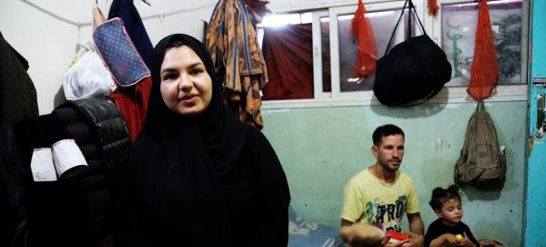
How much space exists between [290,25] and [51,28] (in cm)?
187

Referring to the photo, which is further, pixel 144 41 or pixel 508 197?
pixel 508 197

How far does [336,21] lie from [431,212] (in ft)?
5.52

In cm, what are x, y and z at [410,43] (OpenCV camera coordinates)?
(98, -57, 245)

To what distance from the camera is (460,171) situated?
2500 millimetres

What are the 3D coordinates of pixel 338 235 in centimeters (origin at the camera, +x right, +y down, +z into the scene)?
(50, 85, 262)

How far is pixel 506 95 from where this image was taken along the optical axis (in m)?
2.51

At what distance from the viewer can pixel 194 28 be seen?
2625 millimetres

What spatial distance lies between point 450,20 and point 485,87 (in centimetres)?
57

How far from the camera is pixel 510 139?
2.52 meters

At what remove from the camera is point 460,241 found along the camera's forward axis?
202 cm

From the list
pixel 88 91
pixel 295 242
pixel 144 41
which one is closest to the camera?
pixel 88 91

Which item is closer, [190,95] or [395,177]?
[190,95]

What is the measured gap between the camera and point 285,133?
9.70 feet

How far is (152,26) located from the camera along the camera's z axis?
2.15 metres

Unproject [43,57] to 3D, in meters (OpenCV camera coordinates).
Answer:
(-0.98, -0.28, 1.46)

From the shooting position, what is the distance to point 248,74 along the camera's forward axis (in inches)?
86.1

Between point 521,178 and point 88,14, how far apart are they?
9.88 ft

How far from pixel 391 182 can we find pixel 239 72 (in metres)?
1.14

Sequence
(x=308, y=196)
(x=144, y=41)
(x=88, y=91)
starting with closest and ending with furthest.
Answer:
(x=88, y=91), (x=144, y=41), (x=308, y=196)

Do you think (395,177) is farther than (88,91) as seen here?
Yes

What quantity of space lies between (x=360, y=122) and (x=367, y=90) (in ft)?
0.88

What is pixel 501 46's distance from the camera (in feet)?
8.35
